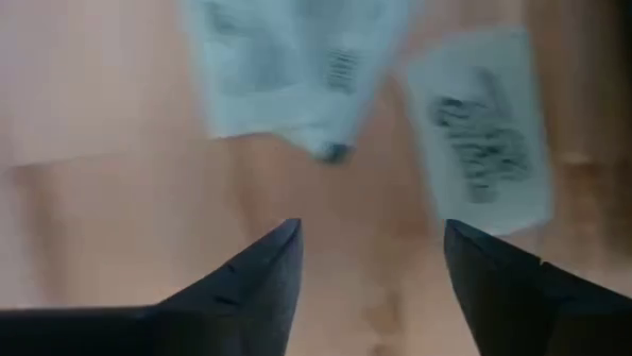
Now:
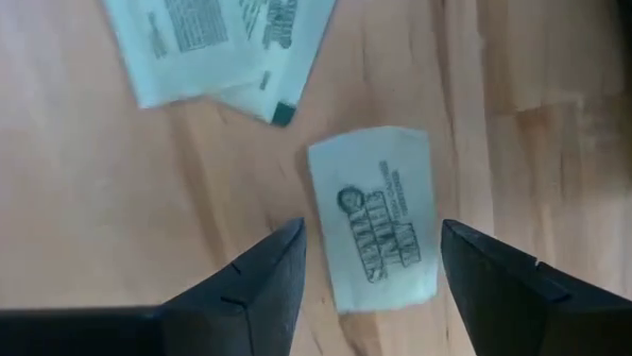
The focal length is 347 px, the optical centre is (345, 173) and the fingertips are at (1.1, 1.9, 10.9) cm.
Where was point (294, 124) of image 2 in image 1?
[347, 164]
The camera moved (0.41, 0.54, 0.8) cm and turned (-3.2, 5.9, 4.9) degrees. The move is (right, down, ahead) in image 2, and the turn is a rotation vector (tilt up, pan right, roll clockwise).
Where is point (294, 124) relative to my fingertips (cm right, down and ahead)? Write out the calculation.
Same point in image 1: (347, 164)
Lens distortion: small
Without the rotation = (347, 164) rotated by (3.2, -5.9, -4.9) degrees = (310, 146)
Disparity in y = 146 - 124 = 22 px
Pixels from centre = 146 - 173 = -27 px
Depth = (focal length · move down - pixels from centre · move ahead) / disparity = (347 · 0.54 - (-27) · 0.8) / 22 = (187.38 - (-21.6)) / 22 = 208.98 / 22 = 9.5 cm
Right of the camera = (x - centre x) · depth / focal length = (294 - 345) · 9.5 / 347 = -1.4 cm
Down from the camera = (y - centre y) · depth / focal length = (124 - 173) · 9.5 / 347 = -1.3 cm
Offset = (right, down, depth) - fingertips = (-1.4, -1.3, 9.5) - (1.1, 1.9, 10.9) = (-2.5, -3.2, -1.4) cm
Would the fingertips close on that exact spot? no
